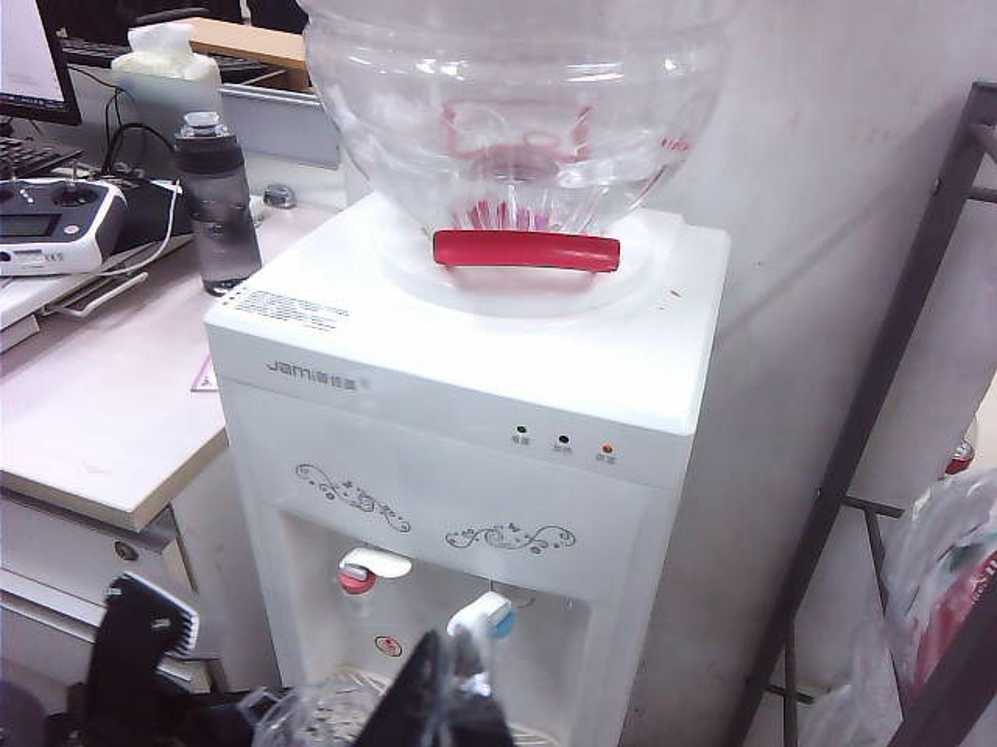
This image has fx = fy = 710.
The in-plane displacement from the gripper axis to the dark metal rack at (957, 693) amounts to 22.0 centimetres to the right and 22.6 centimetres down.
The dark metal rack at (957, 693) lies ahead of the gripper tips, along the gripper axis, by 14.9 centimetres.
